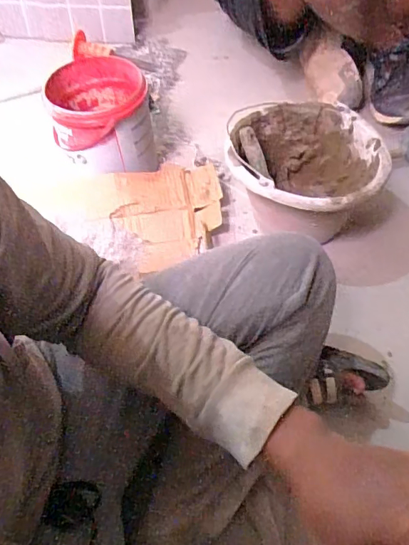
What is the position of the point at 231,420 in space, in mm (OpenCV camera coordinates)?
(21, 115, 352)

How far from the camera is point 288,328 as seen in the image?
50.1cm

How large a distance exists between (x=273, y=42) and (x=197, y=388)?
981 mm

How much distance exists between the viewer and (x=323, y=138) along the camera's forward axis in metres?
0.838

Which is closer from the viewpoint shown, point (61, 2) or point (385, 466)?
point (385, 466)

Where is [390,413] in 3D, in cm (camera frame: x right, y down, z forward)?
(27.3, 20.8, 65.9)

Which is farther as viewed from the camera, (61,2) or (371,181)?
(61,2)

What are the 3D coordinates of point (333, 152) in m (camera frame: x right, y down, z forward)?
(0.231, -0.214, 0.843)

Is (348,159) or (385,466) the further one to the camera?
(348,159)

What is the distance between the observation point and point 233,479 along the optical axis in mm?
496

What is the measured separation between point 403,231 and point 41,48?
3.410ft

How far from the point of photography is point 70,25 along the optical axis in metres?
1.235

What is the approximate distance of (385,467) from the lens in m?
0.321

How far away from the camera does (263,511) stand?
489mm

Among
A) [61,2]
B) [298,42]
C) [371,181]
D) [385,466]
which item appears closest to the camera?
[385,466]

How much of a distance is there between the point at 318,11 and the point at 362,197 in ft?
1.584

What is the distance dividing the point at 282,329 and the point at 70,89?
26.01 inches

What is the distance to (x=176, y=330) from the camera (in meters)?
0.401

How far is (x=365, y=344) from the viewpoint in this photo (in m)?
0.722

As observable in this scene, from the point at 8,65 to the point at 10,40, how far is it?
72 millimetres

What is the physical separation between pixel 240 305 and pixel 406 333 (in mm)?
359

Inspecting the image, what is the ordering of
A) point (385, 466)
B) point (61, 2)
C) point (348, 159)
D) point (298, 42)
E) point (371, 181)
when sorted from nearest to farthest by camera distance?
point (385, 466) < point (371, 181) < point (348, 159) < point (298, 42) < point (61, 2)

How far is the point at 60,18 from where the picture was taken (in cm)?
121.5
